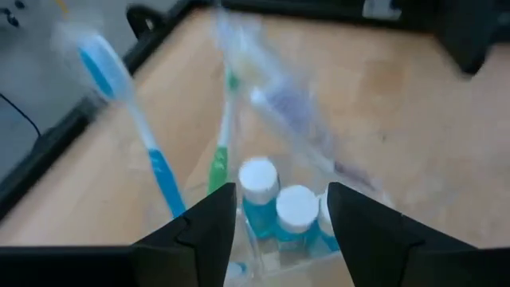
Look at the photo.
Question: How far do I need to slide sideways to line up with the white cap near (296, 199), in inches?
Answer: 0.5 in right

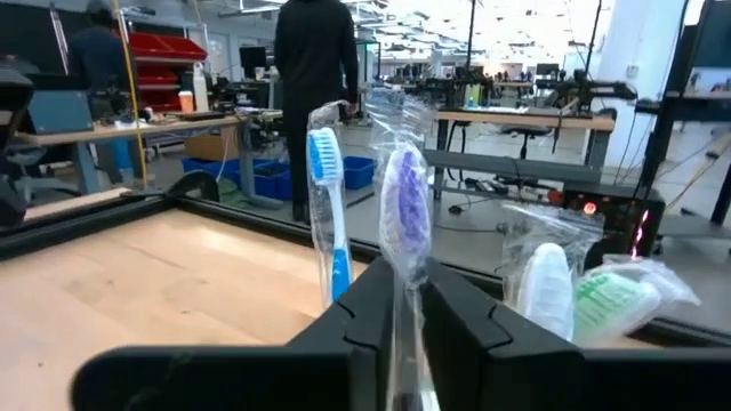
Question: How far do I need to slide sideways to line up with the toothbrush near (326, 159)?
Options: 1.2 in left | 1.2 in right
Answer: 1.2 in left

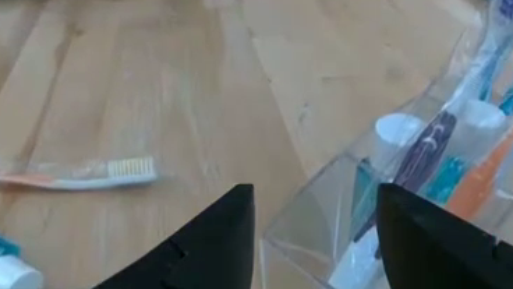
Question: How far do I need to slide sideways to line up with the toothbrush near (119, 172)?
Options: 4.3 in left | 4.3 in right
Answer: 4.3 in left

